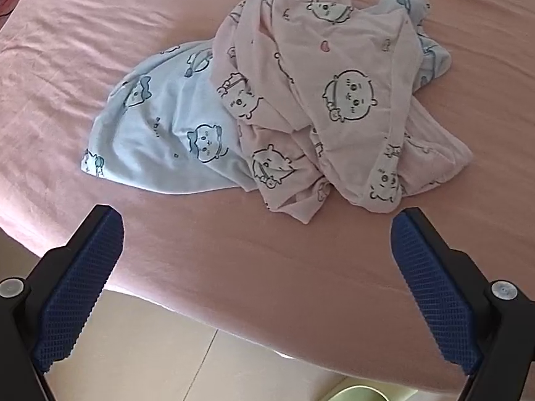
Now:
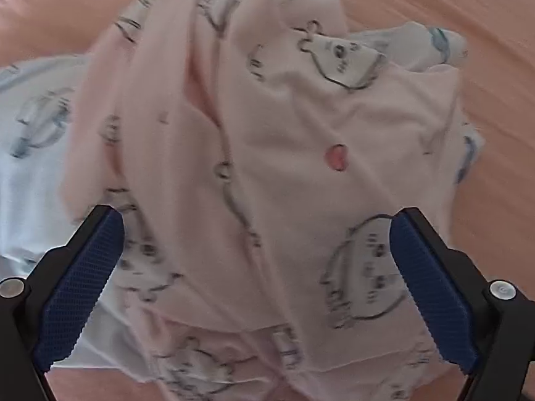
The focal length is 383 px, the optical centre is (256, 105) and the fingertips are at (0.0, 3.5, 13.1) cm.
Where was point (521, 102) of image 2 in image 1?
[491, 33]
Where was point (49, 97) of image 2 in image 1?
[201, 52]
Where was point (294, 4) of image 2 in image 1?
out of view
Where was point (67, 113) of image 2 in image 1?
[211, 55]
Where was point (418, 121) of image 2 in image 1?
[372, 33]
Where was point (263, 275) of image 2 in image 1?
[297, 96]
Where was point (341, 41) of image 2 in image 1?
[327, 3]
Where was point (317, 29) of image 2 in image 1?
[316, 0]
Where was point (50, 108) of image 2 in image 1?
[202, 55]
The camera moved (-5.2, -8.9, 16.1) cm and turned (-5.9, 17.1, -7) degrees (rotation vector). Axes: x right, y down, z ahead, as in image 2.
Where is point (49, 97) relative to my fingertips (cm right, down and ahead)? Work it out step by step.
Match in image 1: (201, 52)
Lens distortion: noticeable, but triangulation still works here
Corrected for the turn = (201, 52) rotated by (5.9, -17.1, 7) degrees = (83, -11)
Disparity in y = -11 - 97 = -108 px
Pixels from centre = -11 - 105 = -116 px
Depth = (focal length * move down - pixels from centre * move ahead) / disparity = (383 * (-8.9) - (-116) * 16.1) / (-108) = (-3408.7 - (-1867.6)) / (-108) = -1541.1 / (-108) = 14.3 cm
Right of the camera: about -8.6 cm
Down from the camera: about -0.3 cm
From the fingertips = (right, down, depth) - fingertips = (-8.6, -0.3, 14.3) - (0.0, 3.5, 13.1) = (-8.6, -3.8, 1.2) cm
Between the fingers? no
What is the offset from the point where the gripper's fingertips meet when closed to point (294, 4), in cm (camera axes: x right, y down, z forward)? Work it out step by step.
Match in image 1: out of view, so can't triangulate
Estimated depth: about 13.8 cm
Right of the camera = (x - centre x) * depth / focal length = (294 - 256) * 13.8 / 383 = 1.4 cm
Down from the camera = (y - centre y) * depth / focal length = (4 - 105) * 13.8 / 383 = -3.6 cm
From the fingertips = (right, down, depth) - fingertips = (1.4, -3.6, 13.8) - (0.0, 3.5, 13.1) = (1.4, -7.1, 0.7) cm
Between the fingers? no
